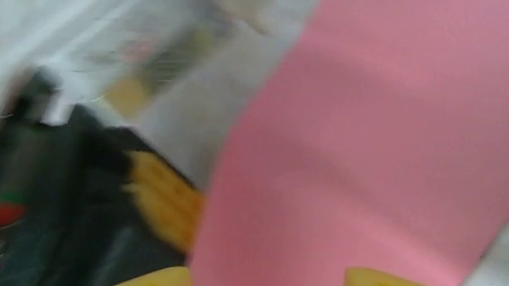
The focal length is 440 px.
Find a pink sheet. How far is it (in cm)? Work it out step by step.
Pixel: (464, 36)
Opposite edges: (273, 78), (505, 222)
Span in the image = √((505 - 273)² + (222 - 78)²) = 273 px
Actual span ≈ 9.6 cm
Depth = focal length × actual span / span in the image = 440 × 9.6 / 273 = 15.5 cm
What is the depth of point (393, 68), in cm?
15.4
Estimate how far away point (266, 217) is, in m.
0.175
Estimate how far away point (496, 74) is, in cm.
13.6
